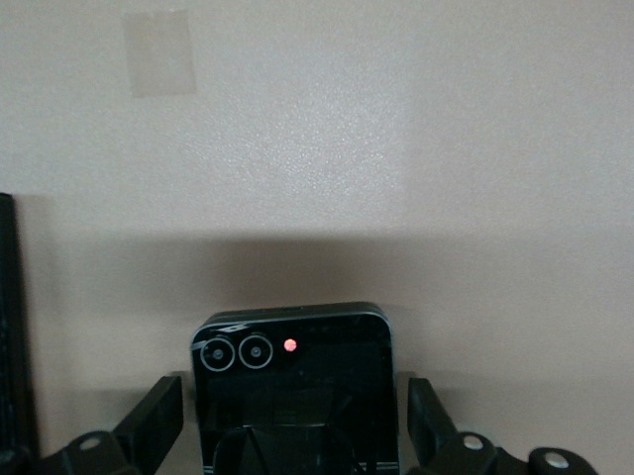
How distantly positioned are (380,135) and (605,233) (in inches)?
3.70

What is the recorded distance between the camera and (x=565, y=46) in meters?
0.138

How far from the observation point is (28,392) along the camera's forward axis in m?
0.143

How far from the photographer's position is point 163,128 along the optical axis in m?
0.135

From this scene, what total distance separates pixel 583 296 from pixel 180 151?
0.161 meters

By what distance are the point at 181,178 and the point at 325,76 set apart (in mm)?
63

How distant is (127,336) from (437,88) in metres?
0.146

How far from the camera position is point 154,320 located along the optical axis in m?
0.142

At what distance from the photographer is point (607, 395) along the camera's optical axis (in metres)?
0.151

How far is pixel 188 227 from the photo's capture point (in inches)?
5.48

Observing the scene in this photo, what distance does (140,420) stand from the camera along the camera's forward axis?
117 mm

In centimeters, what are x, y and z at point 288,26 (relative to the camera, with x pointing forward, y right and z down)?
(13.4, -1.1, -7.6)

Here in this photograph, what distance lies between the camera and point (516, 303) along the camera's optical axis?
0.146 meters

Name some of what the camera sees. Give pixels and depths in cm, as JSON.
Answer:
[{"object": "small black folded phone", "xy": [293, 381], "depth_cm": 13.0}]

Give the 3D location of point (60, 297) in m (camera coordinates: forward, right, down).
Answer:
(0.140, -0.095, 0.020)
